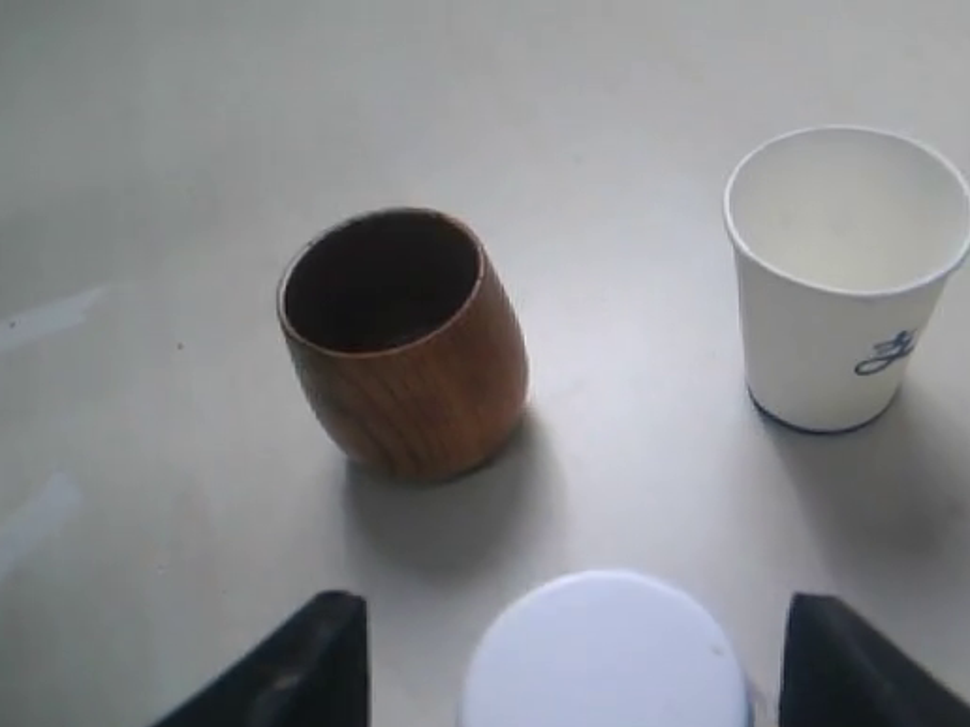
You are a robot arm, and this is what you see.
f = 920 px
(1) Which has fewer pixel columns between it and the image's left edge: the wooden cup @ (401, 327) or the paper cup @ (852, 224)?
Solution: the wooden cup
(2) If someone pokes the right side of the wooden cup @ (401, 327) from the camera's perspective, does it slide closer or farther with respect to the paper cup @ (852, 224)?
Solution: farther
